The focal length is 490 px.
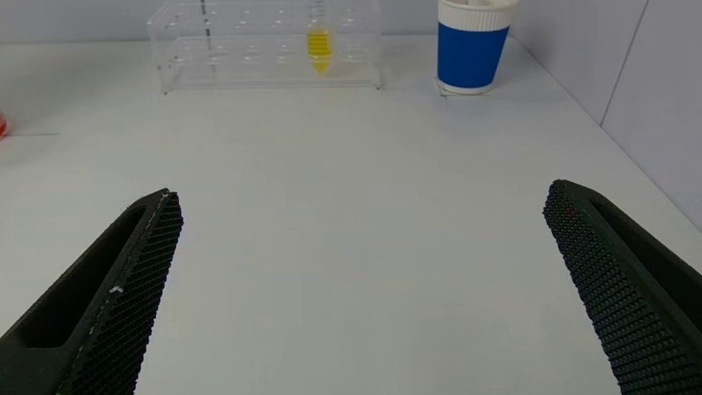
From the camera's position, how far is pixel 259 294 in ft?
0.932

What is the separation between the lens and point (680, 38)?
36.3 cm

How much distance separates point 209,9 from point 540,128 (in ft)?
1.405

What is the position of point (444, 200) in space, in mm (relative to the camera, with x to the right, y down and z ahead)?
(69, 2, 365)

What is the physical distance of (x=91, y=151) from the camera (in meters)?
0.417

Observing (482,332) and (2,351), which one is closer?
(2,351)

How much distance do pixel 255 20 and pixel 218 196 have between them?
376 mm

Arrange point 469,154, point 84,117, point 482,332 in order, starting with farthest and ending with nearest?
1. point 84,117
2. point 469,154
3. point 482,332

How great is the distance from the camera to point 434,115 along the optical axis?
1.562 ft

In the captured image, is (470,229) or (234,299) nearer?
(234,299)

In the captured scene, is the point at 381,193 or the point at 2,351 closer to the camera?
the point at 2,351

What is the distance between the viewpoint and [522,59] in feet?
1.962

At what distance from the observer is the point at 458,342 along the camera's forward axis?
259 millimetres

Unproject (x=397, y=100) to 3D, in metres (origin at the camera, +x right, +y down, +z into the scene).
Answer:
(0.047, -0.099, 0.503)

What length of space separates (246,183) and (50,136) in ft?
0.690

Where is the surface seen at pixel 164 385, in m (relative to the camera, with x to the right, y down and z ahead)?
(-0.094, 0.094, 0.233)

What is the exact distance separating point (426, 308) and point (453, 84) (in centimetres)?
30.1

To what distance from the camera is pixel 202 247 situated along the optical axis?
31.8 centimetres

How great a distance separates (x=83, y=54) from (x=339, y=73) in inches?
13.48

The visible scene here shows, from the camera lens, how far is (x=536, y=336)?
0.867 feet

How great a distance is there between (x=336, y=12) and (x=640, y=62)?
1.235 ft

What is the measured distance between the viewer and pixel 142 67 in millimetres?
578

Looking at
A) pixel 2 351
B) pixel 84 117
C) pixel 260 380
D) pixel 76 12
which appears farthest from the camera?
pixel 76 12
